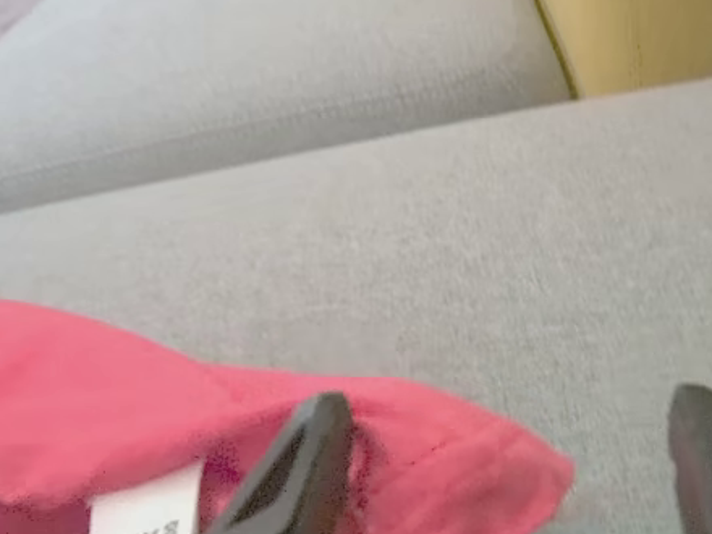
What's the z-distance of the point at column 606, row 60 from the camera, in centimetres? Format: JSON -> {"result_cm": 55.1}
closer one? the point at column 209, row 339 / the point at column 562, row 405
Format: JSON -> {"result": "point at column 562, row 405"}
I'd like to know which is nearer the camera: the point at column 20, row 292 or the point at column 707, row 237. Format: JSON -> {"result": "point at column 707, row 237"}
